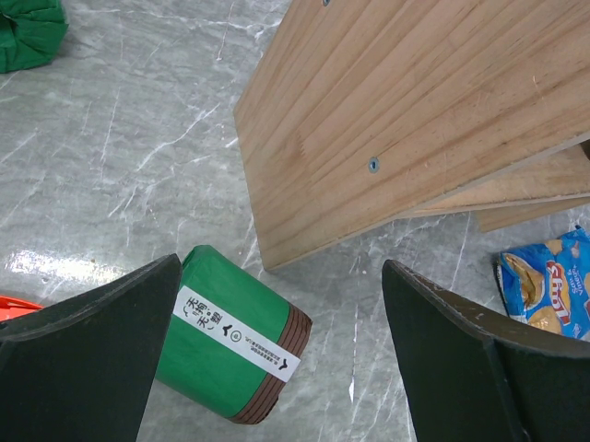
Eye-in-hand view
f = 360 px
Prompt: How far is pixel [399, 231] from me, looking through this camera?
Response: 0.506 metres.

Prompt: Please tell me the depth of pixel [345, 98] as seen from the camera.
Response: 0.248 metres.

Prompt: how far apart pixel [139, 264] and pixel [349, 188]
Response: 0.220 metres.

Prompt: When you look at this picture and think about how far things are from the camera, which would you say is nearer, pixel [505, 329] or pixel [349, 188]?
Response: Pixel [505, 329].

